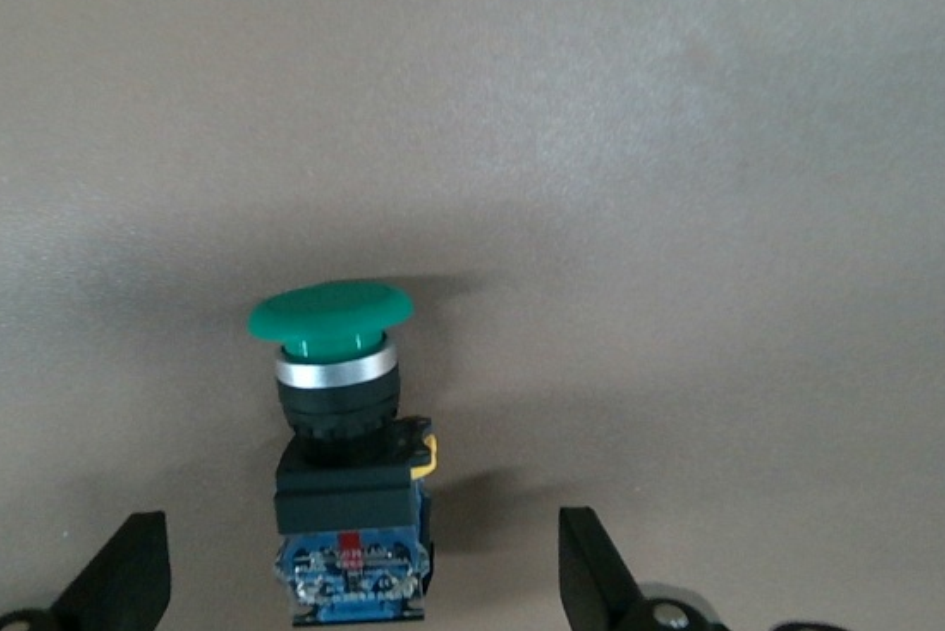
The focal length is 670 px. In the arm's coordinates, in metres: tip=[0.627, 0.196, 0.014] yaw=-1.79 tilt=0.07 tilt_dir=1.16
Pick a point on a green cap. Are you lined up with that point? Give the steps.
Green cap: at (329, 320)
Where the gripper would land: (364, 521)
Offset right in the picture: about -0.006 m
Offset up in the picture: about 0.052 m
Picture right, in the arm's axes = (cos(yaw), sin(yaw)) = (cos(-1.79), sin(-1.79)) = (-0.217, -0.976)
Picture up, in the arm's axes = (-sin(yaw), cos(yaw)) = (0.976, -0.217)
Move = offset right * picture right + offset up * picture up = -0.006 * (-0.217, -0.976) + 0.052 * (0.976, -0.217) = (0.052, -0.005) m
New position = tip + move = (0.627, 0.196) + (0.052, -0.005) = (0.679, 0.191) m
Length of the move = sqrt(0.052^2 + (-0.005)^2) = 0.052 m
Lined up (within 0.02 m)? 0.052 >= 0.02, so no
